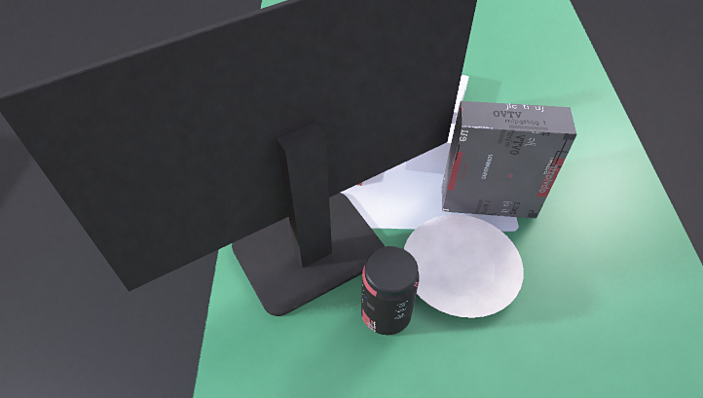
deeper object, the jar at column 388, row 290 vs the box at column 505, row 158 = box
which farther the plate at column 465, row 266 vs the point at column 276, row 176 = plate at column 465, row 266
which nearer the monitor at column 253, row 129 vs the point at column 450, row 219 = monitor at column 253, row 129
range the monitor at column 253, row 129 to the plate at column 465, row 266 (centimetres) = 43
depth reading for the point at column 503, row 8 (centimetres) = 130
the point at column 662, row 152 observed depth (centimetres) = 184
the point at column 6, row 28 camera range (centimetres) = 233
